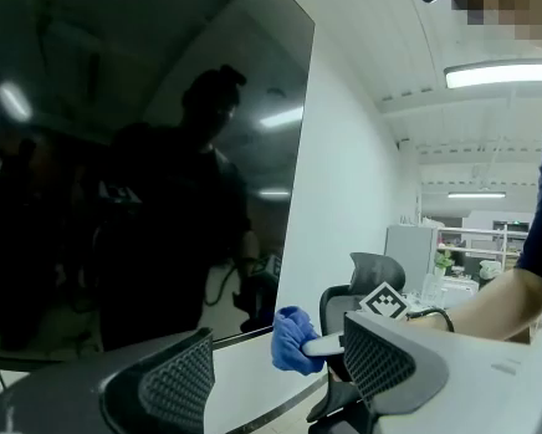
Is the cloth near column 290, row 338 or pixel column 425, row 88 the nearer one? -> The cloth near column 290, row 338
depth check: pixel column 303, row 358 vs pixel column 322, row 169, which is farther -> Pixel column 322, row 169
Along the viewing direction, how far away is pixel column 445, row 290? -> Approximately 98.2 cm
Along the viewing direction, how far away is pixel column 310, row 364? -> Approximately 24.4 cm
